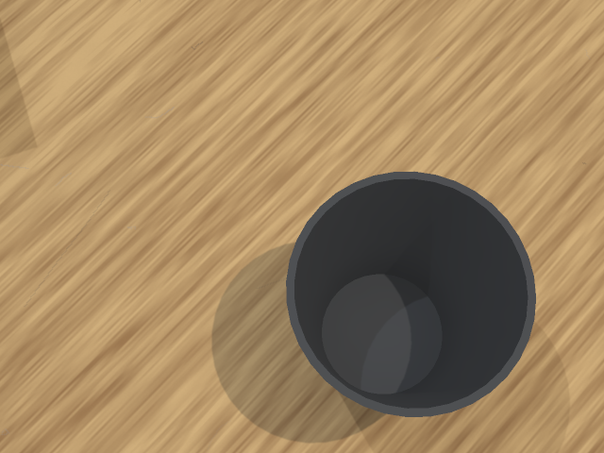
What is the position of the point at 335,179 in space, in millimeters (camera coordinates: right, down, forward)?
(17, -24, 430)

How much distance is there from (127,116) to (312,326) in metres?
0.156

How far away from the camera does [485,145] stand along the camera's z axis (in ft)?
1.433

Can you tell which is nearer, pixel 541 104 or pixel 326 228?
pixel 326 228

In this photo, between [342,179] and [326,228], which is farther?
[342,179]

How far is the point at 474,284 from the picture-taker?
358 millimetres

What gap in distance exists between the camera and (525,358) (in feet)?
1.334

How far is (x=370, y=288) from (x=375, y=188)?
9.8 centimetres

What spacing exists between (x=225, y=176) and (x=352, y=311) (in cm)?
9.5

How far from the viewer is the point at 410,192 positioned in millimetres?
330

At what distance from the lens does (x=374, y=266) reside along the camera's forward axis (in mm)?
403

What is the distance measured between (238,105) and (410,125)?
3.53 inches

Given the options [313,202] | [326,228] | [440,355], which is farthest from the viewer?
[313,202]

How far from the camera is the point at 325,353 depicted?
0.397m

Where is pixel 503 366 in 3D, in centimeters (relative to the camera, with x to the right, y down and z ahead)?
(7.1, 5.0, 30.1)

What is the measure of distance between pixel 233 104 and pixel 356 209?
0.134 meters

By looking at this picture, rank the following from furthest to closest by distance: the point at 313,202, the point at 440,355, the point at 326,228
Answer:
the point at 313,202
the point at 440,355
the point at 326,228

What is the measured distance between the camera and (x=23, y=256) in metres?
0.417

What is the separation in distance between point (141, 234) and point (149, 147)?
46 millimetres

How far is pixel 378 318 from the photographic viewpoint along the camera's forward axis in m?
0.407

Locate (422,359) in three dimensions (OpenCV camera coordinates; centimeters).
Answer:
(5.7, 6.3, 40.2)

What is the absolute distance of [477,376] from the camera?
321mm
